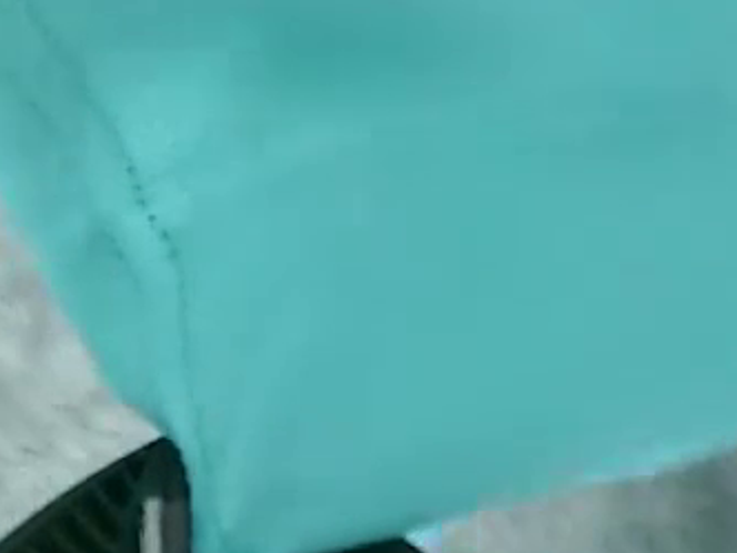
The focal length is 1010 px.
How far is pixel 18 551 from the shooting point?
104mm

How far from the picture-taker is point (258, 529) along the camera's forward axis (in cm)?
12.0

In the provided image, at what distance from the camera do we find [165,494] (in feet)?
0.39

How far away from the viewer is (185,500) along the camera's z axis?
12.0cm

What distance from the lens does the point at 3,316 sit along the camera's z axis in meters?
0.16
